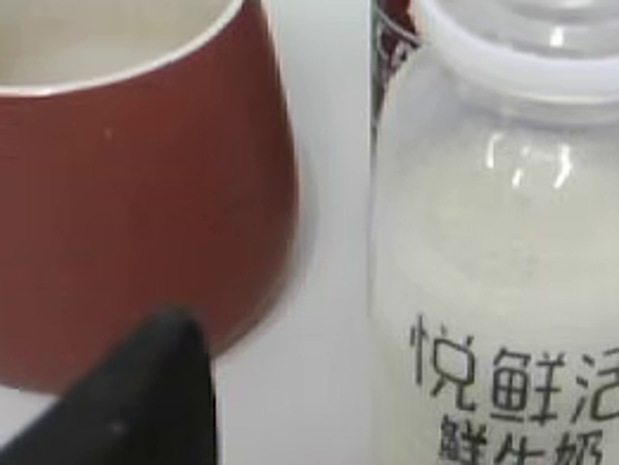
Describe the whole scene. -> A red-brown cup with a pale inside and a clear bottle of whitish liquid with dark Chinese characters stand on a white surface. Part of something dark red shows behind the bottle at the top, and a blurry black shape, probably part of the gripper, pokes in at the lower left.
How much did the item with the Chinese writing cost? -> Can't tell from the photo.
Which sits further from the lens, the red-brown mug at column 50, row 138 or point column 278, row 183? Reply in plain English. -> The more distant is point column 278, row 183.
How far apart, point to point, are point column 193, row 8 and point column 492, row 359? Reply in plain English. -> 5.5 in or so.
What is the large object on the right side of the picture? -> It is a clear bottle of milk with Chinese characters on it.
distance from camera to the milk bottle at column 544, row 274? Reply in plain English. -> 6.0 in, roughly.
Is point column 506, row 274 more in the foreground than point column 193, row 8? -> yes
